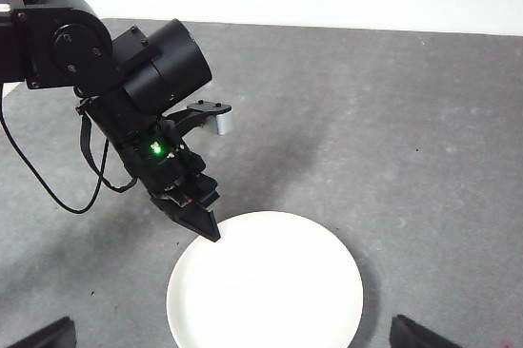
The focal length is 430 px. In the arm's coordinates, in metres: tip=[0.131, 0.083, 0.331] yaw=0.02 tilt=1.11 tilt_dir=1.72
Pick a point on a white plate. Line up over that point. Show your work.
White plate: at (268, 299)
Spot straight below the gripper: below the image
Error right in the image ≈ -0.033 m
Error up in the image ≈ 0.197 m
Image right, in the arm's axes = (cos(yaw), sin(yaw)) = (cos(0.02), sin(0.02)) = (1.000, 0.020)
Image up, in the arm's axes = (-sin(yaw), cos(yaw)) = (-0.020, 1.000)
Move = error right × image right + error up × image up = -0.033 × (1.000, 0.020) + 0.197 × (-0.020, 1.000) = (-0.037, 0.196) m
Goal = tip + move = (0.131, 0.083) + (-0.037, 0.196) = (0.094, 0.279) m
Distance to move = √((-0.037)² + 0.196²) = 0.199 m
Already lined up (within 0.02 m)? 0.199 ≥ 0.02, so no
